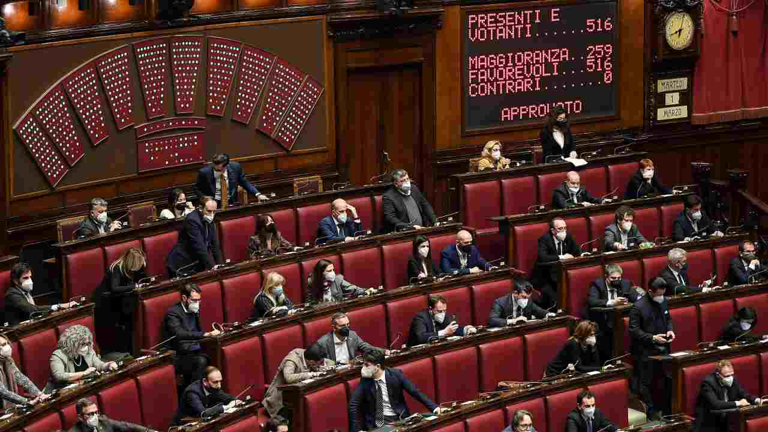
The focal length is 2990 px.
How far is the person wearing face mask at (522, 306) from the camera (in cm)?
1610.9
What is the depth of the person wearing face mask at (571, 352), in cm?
1533.6
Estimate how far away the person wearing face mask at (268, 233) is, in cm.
1678.1
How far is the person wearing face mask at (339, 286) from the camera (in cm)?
1603.1
